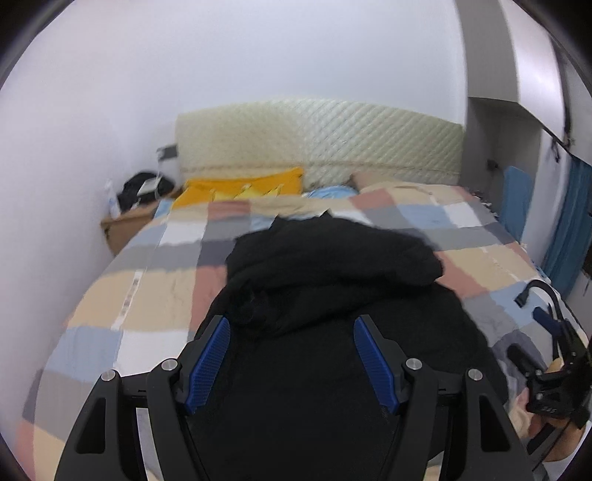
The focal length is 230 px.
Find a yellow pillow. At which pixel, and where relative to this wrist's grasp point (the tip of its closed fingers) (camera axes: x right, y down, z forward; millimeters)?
(241, 185), offset (-250, -360, 871)

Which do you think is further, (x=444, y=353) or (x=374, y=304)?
(x=374, y=304)

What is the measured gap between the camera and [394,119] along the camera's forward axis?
3.194 ft

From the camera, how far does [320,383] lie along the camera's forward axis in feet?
0.96

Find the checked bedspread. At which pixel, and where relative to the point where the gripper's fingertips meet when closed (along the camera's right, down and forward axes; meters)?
(155,296), offset (-0.359, 0.072, 0.371)

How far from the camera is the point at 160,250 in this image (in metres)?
0.67

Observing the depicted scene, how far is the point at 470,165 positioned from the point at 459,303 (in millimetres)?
1262

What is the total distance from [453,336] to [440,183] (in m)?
1.19

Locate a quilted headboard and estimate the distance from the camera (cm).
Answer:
(333, 137), 103.9 cm

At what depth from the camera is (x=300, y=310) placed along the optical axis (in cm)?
37.8

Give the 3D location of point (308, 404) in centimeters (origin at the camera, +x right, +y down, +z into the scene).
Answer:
(1.9, 20.8, 26.8)

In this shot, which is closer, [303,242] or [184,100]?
[303,242]

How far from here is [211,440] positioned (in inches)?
8.66

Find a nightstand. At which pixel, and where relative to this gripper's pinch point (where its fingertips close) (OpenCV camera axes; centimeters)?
(126, 226), offset (-83.9, -18.1, 76.3)

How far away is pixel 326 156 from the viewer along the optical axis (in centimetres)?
109.0

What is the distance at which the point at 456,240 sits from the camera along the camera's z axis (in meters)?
0.70

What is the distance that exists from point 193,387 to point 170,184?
137.9cm

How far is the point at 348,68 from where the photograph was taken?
0.88 metres

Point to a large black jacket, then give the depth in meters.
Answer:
(333, 266), 0.397 meters

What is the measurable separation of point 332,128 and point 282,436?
3.945 ft

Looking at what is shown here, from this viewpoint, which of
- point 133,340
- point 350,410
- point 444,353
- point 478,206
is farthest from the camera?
point 478,206

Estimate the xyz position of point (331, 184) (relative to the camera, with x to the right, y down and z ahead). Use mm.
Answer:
(198, -382, 1163)
